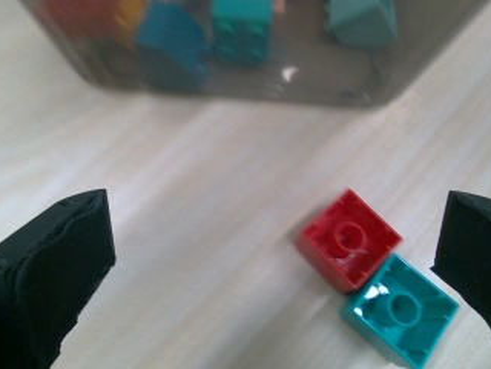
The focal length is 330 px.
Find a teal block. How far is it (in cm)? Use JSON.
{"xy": [401, 306], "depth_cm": 13.6}
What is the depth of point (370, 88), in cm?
17.4
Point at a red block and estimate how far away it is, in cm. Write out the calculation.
Location: (350, 237)
Edges: (319, 214), (375, 270)
Apparent size = sqrt((375 - 319)**2 + (270 - 214)**2) = 79 px
Actual size ~ 3.2 cm
Depth = focal length * actual size / apparent size = 330 * 3.2 / 79 = 13.4 cm
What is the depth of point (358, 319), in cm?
13.2
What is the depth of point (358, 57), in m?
0.152
